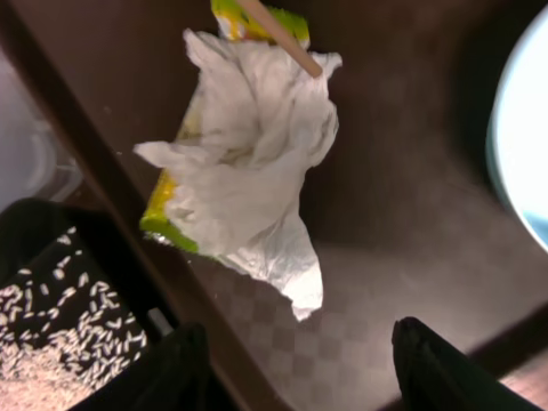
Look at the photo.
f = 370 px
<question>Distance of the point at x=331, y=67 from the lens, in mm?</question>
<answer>Approx. 176 mm</answer>
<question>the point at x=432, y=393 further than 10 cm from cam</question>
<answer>No</answer>
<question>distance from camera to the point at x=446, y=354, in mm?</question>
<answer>Approx. 69 mm</answer>
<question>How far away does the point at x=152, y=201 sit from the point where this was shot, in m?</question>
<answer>Approx. 0.188 m</answer>
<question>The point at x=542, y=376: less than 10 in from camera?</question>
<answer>Yes</answer>
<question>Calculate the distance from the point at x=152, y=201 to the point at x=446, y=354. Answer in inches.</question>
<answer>Approx. 6.1 in</answer>
